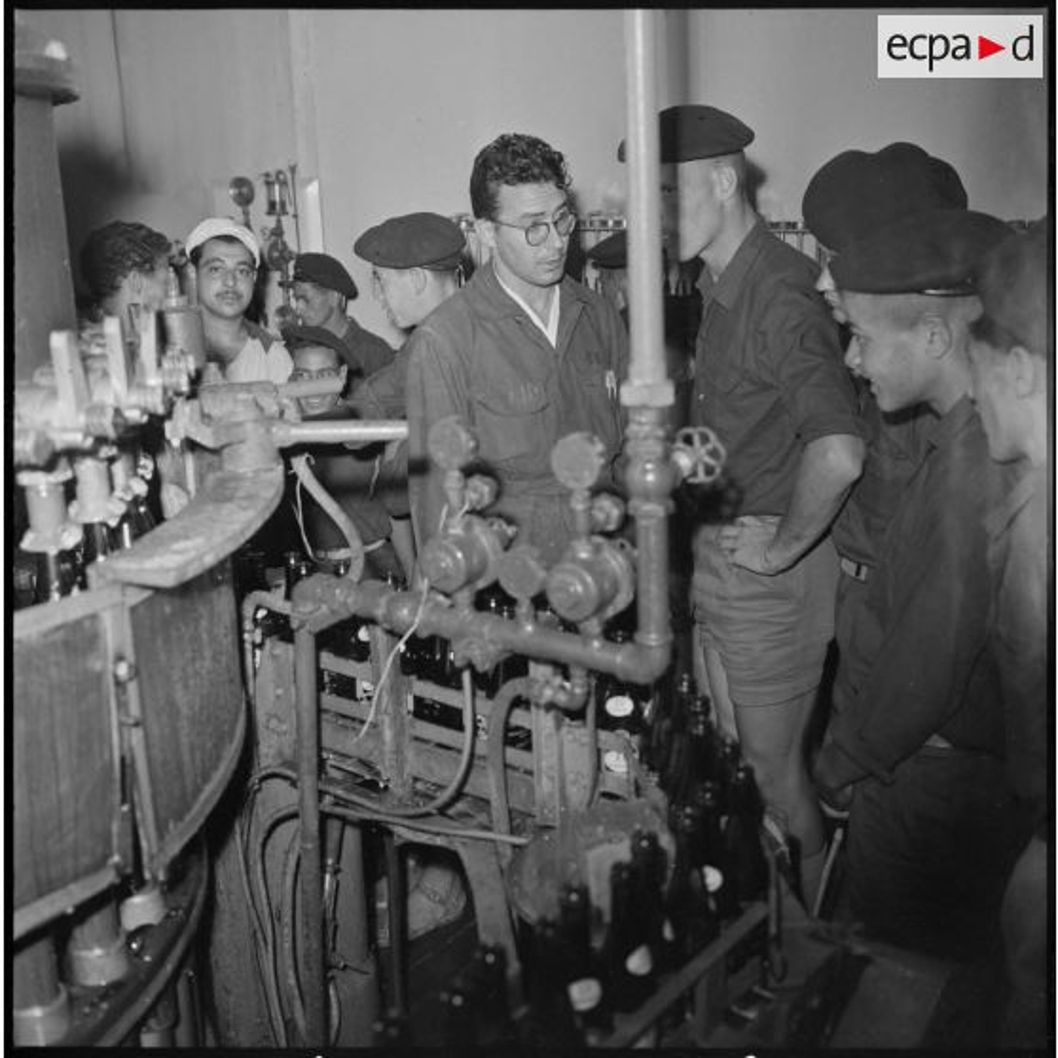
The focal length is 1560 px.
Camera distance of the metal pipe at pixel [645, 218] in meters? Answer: About 1.92 m
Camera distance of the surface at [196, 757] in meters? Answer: About 2.14 m
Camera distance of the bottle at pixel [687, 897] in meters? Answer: About 2.15 m
